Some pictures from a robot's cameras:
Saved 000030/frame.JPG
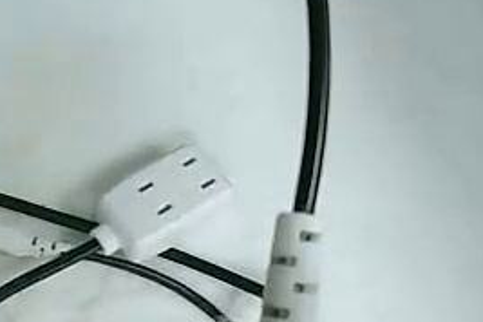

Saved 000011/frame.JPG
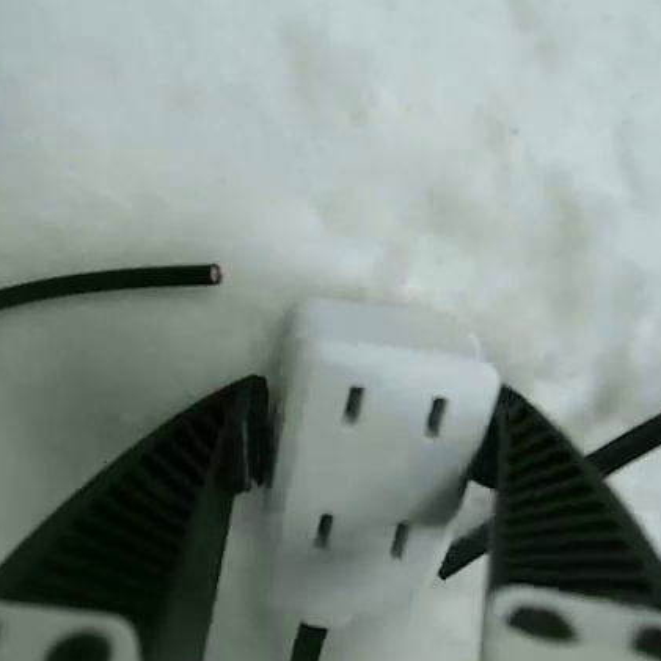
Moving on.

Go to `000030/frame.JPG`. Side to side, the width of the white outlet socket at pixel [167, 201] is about 3.0cm.
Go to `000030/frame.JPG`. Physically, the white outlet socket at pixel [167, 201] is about 5.7cm in length.
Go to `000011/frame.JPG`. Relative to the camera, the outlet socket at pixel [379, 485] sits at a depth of 11.7cm.
